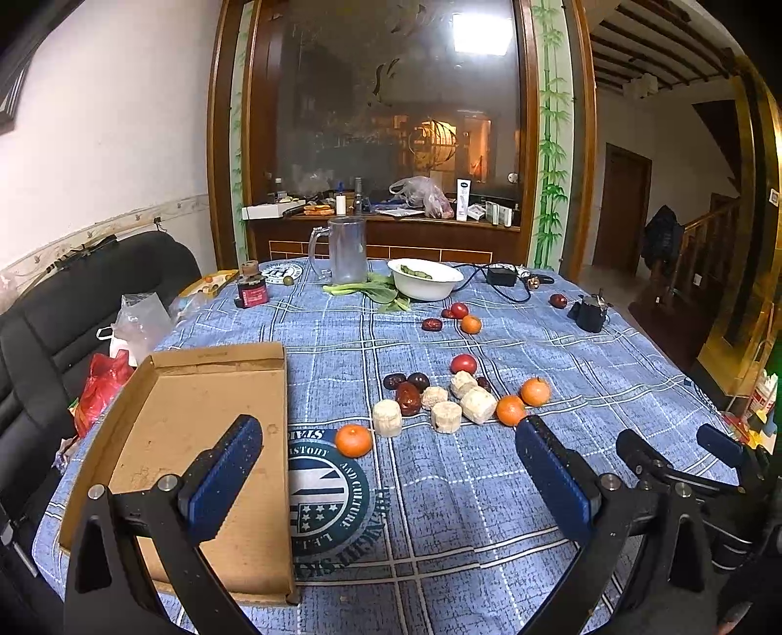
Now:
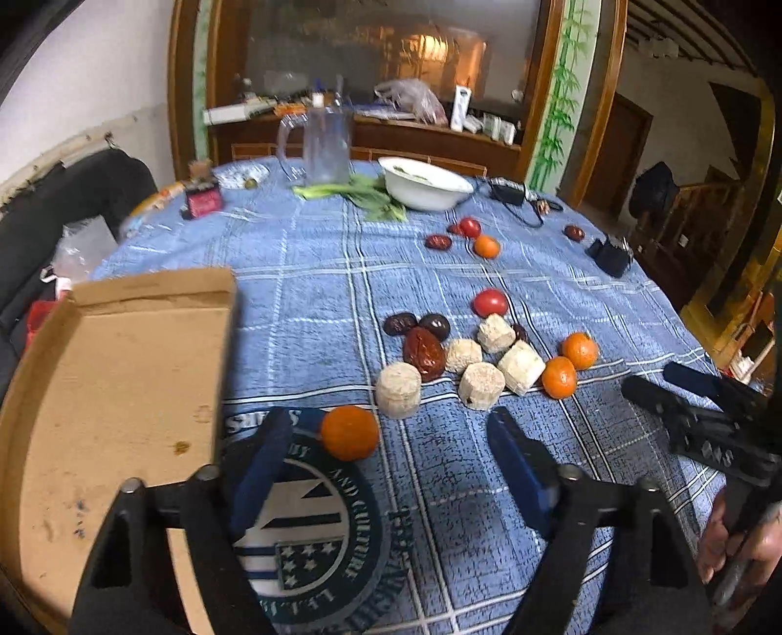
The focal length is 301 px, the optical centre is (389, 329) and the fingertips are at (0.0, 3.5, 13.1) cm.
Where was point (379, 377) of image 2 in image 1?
[373, 408]
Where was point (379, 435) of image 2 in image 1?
[373, 446]
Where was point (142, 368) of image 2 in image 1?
[217, 405]
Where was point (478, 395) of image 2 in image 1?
[441, 421]
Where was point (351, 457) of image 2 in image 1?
[353, 457]
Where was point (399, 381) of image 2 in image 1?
[384, 409]
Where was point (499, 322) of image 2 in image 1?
[464, 375]
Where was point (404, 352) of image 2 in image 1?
[395, 398]
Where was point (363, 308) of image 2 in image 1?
[371, 373]
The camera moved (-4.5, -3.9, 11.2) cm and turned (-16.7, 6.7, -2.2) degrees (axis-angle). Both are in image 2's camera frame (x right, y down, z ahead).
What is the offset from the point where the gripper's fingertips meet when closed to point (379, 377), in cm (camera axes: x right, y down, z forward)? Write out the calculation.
Same point in image 1: (373, 408)
Lens distortion: small
Without the rotation = (373, 408) rotated by (16.7, -6.7, 2.2) degrees = (337, 318)
Disparity in y = 318 - 377 = -59 px
Pixels from centre = 318 - 329 = -11 px
Depth = (focal length * move down - pixels from centre * move ahead) / disparity = (301 * (-3.9) - (-11) * 11.2) / (-59) = (-1173.9 - (-123.2)) / (-59) = -1050.7 / (-59) = 17.8 cm
Right of the camera = (x - centre x) * depth / focal length = (379 - 389) * 17.8 / 301 = -0.6 cm
Down from the camera = (y - centre y) * depth / focal length = (377 - 329) * 17.8 / 301 = 2.8 cm
Offset = (right, down, depth) - fingertips = (-0.6, 2.8, 17.8) - (0.0, 3.5, 13.1) = (-0.6, -0.7, 4.7) cm
Between the fingers? no
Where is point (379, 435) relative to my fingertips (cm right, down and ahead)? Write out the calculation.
Same point in image 1: (373, 446)
Lens distortion: small
Without the rotation = (373, 446) rotated by (16.7, -6.7, 2.2) degrees = (337, 352)
Disparity in y = 352 - 435 = -83 px
Pixels from centre = 352 - 329 = 23 px
Depth = (focal length * move down - pixels from centre * move ahead) / disparity = (301 * (-3.9) - 23 * 11.2) / (-83) = (-1173.9 - 257.6) / (-83) = -1431.5 / (-83) = 17.2 cm
Right of the camera: about -0.6 cm
Down from the camera: about 6.4 cm
Offset = (right, down, depth) - fingertips = (-0.6, 6.4, 17.2) - (0.0, 3.5, 13.1) = (-0.6, 2.9, 4.1) cm
Between the fingers? no
